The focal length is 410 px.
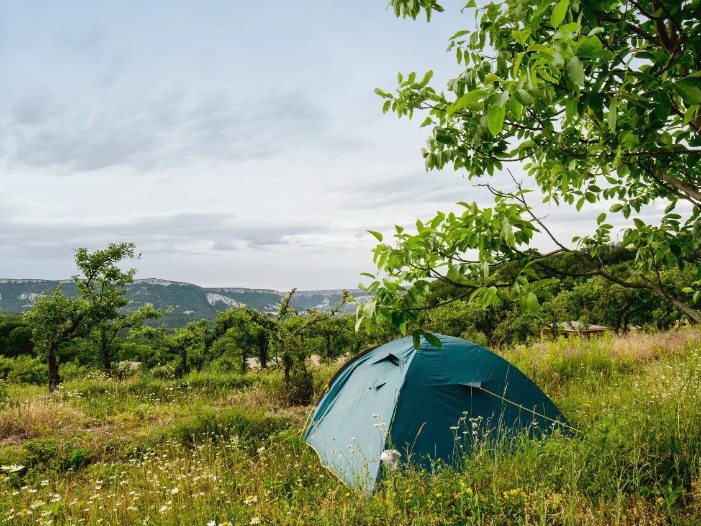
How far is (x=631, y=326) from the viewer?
2827 centimetres

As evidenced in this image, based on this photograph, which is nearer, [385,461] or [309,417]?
[385,461]

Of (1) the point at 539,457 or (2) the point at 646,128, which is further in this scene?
(1) the point at 539,457

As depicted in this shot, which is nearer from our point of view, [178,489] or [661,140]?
[661,140]

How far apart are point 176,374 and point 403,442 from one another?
621 inches

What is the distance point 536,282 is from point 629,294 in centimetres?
2544

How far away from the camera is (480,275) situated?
310 cm

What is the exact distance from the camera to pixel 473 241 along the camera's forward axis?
2.62 m

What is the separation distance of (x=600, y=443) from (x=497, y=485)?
3.30 feet

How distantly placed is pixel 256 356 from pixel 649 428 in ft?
62.2

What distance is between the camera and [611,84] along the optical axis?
218 centimetres

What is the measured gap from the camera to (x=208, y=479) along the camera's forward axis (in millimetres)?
4688

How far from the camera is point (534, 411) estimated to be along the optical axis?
565 cm

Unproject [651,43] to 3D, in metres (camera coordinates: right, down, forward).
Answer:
(2.22, -1.62, 3.03)

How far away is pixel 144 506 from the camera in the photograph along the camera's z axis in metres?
4.19

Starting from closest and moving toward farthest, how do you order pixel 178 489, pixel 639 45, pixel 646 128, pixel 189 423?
pixel 646 128 < pixel 639 45 < pixel 178 489 < pixel 189 423

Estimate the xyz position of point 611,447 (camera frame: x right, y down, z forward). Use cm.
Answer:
(210, 148, 329)

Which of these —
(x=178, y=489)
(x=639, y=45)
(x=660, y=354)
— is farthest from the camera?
(x=660, y=354)

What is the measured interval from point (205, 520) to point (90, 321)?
1281 centimetres

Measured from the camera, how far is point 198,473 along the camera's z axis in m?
4.97

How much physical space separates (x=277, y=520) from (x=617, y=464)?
2.78 m

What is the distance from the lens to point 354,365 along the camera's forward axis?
6773 mm

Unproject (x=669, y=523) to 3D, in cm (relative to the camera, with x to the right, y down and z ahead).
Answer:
(207, 169, 265)
